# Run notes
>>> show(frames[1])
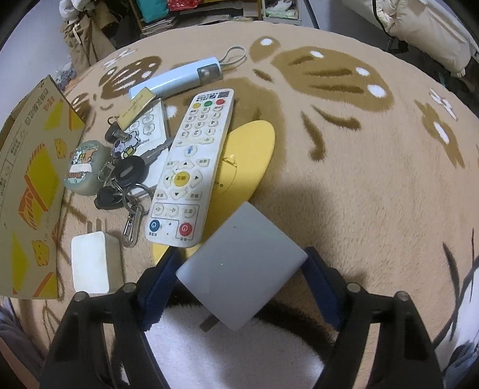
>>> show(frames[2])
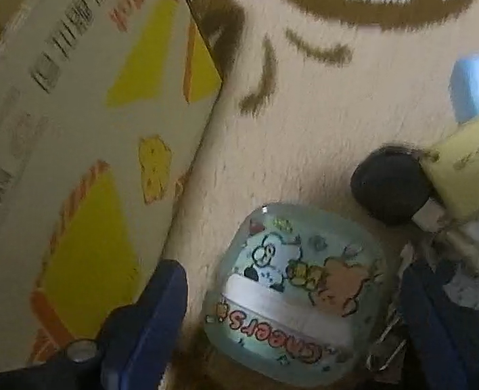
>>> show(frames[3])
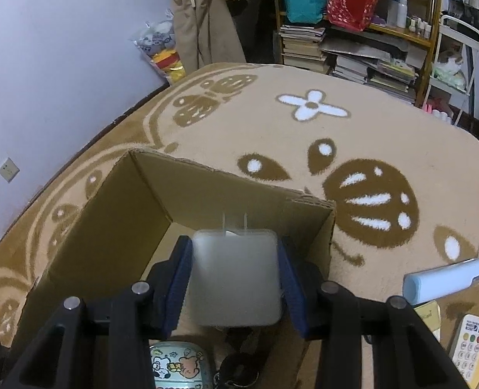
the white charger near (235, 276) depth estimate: 10.9 cm
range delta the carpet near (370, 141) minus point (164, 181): 10.3 cm
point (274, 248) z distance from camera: 11.3 cm
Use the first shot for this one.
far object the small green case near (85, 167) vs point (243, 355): the small green case near (85, 167)
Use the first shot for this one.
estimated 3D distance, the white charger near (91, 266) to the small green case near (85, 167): 9.2 cm
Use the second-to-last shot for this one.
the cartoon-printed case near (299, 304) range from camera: 11.8 cm
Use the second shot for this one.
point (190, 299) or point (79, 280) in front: point (79, 280)
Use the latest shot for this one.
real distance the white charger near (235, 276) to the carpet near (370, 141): 26.1 cm
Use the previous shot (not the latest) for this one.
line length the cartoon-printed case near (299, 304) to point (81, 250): 6.6 cm
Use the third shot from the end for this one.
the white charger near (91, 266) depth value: 10.6 cm
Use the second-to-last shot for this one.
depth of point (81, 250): 11.9 cm
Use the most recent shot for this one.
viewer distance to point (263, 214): 15.1 cm
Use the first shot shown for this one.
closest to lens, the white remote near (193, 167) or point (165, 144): the white remote near (193, 167)
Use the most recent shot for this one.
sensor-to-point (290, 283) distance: 9.0 cm
